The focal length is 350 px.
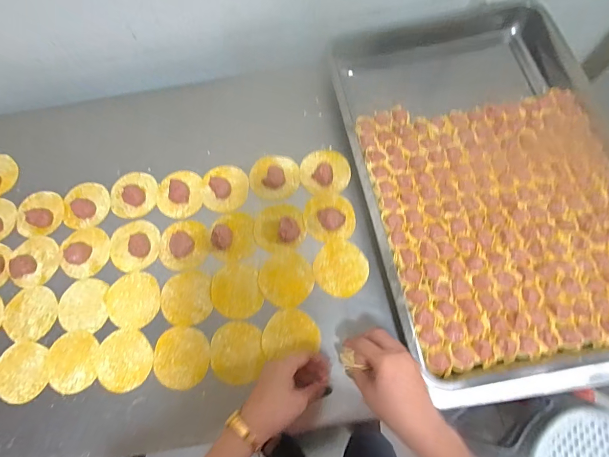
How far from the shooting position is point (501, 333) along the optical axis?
1.586ft

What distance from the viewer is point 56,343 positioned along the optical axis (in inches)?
19.76

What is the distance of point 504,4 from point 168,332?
801 millimetres

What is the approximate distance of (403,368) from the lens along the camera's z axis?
0.386 meters

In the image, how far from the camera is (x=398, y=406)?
0.368 m

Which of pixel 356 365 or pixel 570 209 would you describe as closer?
pixel 356 365

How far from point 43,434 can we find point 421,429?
490 millimetres

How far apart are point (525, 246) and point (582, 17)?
1.599 feet

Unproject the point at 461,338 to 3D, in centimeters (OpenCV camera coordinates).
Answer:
(20.4, 14.4, 48.1)

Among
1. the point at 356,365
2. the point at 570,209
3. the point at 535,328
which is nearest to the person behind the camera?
the point at 356,365

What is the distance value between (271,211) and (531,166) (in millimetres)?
404

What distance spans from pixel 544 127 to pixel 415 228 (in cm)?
27.4

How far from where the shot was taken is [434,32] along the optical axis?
0.702 meters

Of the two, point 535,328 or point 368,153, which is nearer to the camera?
point 535,328

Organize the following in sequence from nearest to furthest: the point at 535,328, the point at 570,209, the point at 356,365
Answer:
the point at 356,365, the point at 535,328, the point at 570,209

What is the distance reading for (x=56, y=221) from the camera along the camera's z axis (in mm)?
563

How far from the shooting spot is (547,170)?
56.3 centimetres

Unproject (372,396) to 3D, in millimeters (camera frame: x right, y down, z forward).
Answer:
(72, 182, 391)

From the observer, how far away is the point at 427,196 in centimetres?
55.1

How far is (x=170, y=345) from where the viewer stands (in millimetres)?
503

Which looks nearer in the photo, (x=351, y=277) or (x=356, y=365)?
(x=356, y=365)

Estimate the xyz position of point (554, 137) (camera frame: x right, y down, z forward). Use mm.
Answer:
(387, -142, 582)

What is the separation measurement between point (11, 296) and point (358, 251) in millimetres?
543
